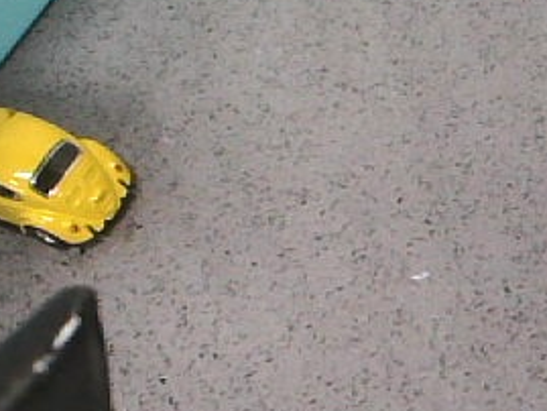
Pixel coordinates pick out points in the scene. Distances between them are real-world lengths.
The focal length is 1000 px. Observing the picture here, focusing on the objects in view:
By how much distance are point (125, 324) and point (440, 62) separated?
181mm

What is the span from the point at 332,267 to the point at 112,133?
0.138 m

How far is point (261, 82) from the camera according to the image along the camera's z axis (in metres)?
0.479

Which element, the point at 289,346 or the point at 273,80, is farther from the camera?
the point at 273,80

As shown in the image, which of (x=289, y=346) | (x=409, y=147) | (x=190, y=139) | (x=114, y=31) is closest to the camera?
(x=289, y=346)

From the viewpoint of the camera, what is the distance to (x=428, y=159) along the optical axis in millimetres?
429

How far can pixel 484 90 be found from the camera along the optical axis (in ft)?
1.448

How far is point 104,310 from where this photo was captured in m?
0.430

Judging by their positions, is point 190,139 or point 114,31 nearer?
point 190,139

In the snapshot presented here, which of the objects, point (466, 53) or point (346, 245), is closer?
point (346, 245)

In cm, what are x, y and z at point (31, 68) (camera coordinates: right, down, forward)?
(-12.5, -7.1, 52.5)

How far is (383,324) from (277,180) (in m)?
0.087

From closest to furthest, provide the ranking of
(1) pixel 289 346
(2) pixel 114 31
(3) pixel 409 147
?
(1) pixel 289 346 < (3) pixel 409 147 < (2) pixel 114 31

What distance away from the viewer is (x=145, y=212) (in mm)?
454

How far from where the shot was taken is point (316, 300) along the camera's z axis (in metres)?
0.405

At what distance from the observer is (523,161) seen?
1.364ft

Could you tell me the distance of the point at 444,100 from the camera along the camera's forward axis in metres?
0.444

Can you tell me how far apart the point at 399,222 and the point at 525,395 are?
8.8 cm

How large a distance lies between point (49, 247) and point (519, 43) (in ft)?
0.756

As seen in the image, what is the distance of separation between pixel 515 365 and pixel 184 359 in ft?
0.420

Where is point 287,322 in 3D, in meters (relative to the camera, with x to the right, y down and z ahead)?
(0.006, 0.045, 0.404)

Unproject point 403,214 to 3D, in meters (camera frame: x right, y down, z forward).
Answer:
(0.054, 0.004, 0.417)

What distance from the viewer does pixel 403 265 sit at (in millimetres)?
403
